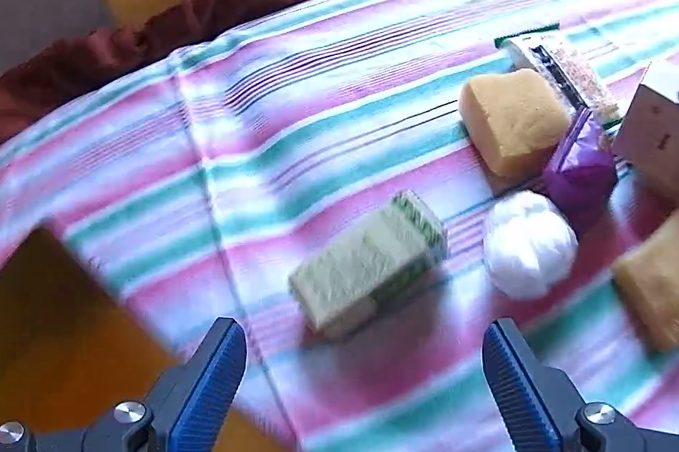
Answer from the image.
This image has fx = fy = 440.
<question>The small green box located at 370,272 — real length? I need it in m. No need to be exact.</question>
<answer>about 0.07 m</answer>
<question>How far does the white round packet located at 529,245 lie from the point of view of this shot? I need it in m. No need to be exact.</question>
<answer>about 0.18 m</answer>
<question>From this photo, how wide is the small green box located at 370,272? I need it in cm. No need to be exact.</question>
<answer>about 4 cm</answer>
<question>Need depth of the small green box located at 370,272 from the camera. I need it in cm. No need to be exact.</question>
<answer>about 19 cm</answer>
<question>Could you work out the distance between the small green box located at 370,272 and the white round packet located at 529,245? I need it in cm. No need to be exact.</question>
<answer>about 7 cm</answer>
